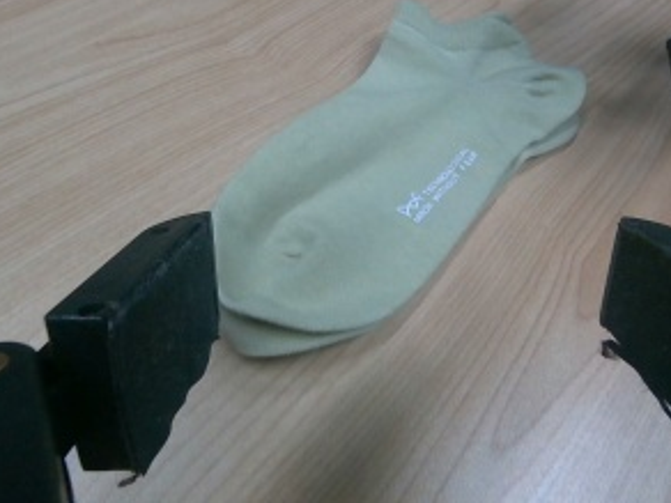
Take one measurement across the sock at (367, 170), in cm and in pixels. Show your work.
Actual size ≈ 7.6 cm
Edge pixels: (308, 111), (447, 251)
Size in the image = sqrt((447 - 308)^2 + (251 - 111)^2) = 197 px
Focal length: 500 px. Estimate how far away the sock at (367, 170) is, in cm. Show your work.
Depth = focal length * actual size / size in the image = 500 * 7.6 / 197 = 19.3 cm
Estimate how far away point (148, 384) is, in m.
0.07
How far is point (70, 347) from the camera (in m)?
0.06
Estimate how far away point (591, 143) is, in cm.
23.0
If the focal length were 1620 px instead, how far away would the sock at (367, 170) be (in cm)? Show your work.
Depth = focal length * actual size / size in the image = 1620 * 7.6 / 197 = 62.5 cm
